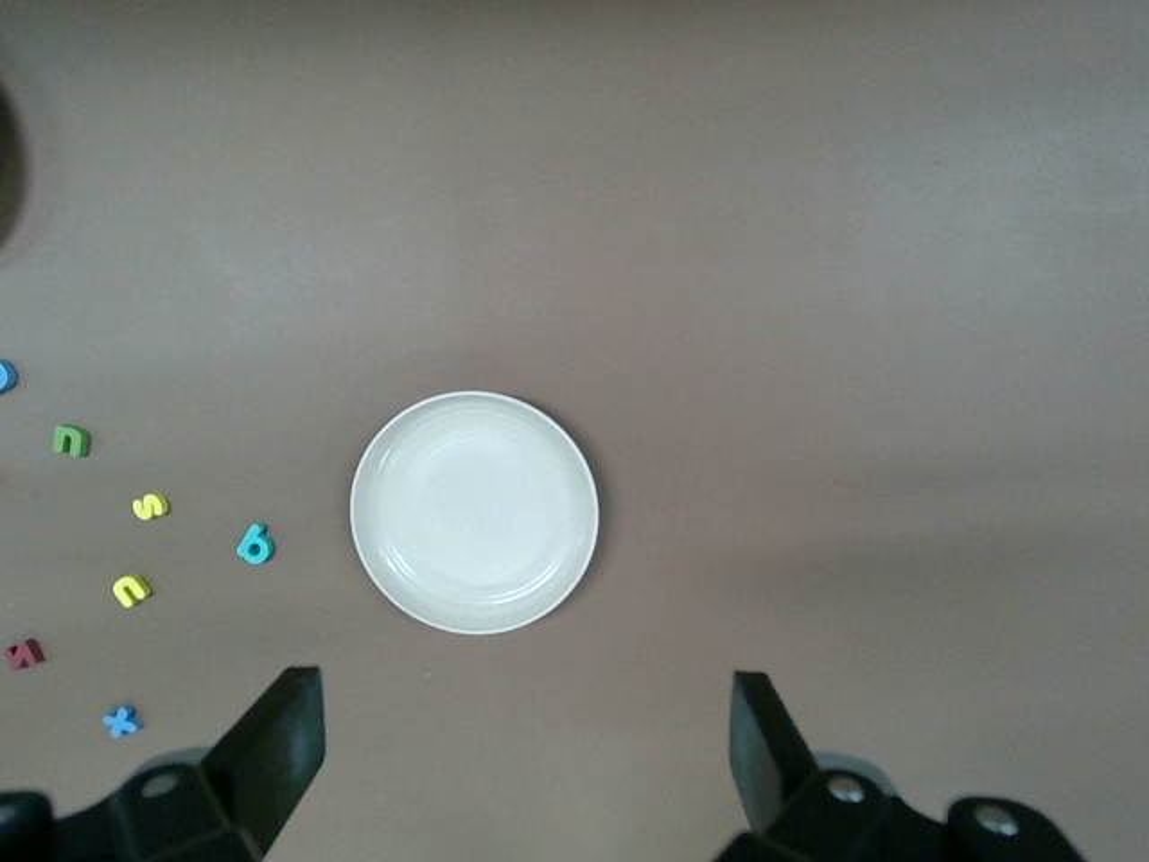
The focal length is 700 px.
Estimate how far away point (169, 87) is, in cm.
54.0
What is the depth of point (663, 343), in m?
0.552
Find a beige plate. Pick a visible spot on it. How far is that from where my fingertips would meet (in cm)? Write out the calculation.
Where the fingertips would meet: at (533, 686), depth ~ 16.4 cm
Beige plate: at (474, 512), depth ~ 57.2 cm
Forward = object depth - fingertip depth = 57.2 - 16.4 = 40.8 cm
Right of the fingertips ~ -7.5 cm
Down from the fingertips ~ 0.5 cm
Distance = sqrt(forward**2 + right**2 + down**2) = sqrt(40.8**2 + (-7.5)**2 + 0.5**2) = 41.5 cm
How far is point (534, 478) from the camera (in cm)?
56.5
